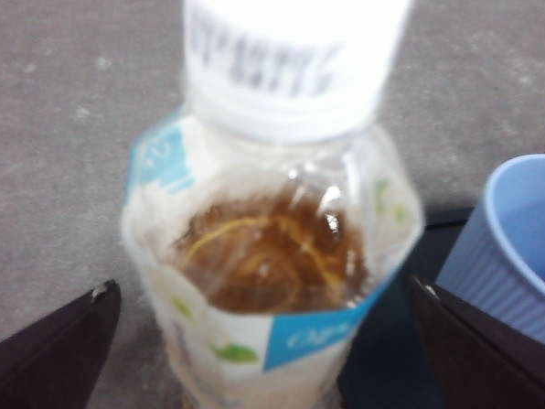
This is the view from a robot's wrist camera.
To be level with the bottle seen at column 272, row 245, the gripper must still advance 2 cm.
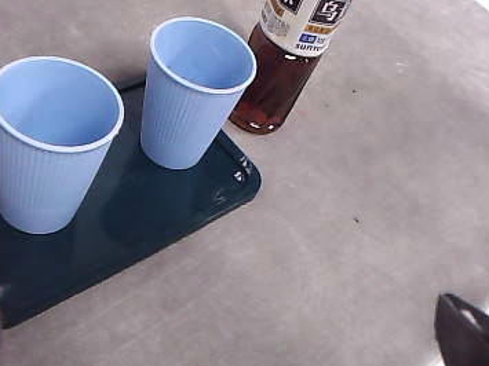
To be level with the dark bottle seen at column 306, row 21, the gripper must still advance 41 cm.
